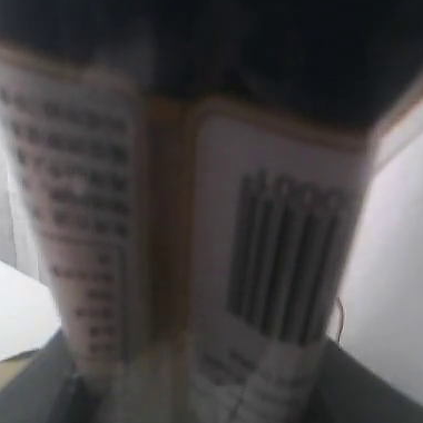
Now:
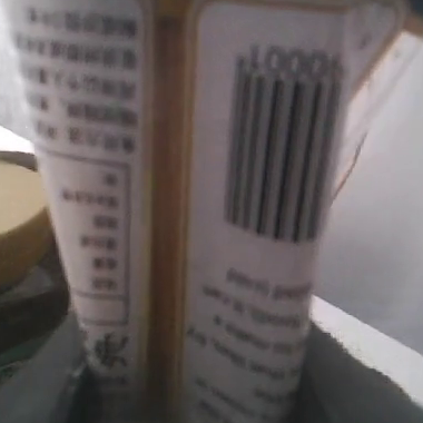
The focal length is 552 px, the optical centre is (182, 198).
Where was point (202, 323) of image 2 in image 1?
moved
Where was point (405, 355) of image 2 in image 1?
out of view
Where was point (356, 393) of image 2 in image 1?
out of view
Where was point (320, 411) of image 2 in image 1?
on the gripper
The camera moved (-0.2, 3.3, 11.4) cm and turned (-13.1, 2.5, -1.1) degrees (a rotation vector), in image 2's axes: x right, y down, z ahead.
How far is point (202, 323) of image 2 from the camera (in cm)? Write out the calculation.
Same point in image 1: it moved, so can't triangulate
Estimated depth: about 7.5 cm
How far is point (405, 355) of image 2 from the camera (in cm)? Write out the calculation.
Same point in image 1: out of view, so can't triangulate
Estimated depth: about 54.8 cm
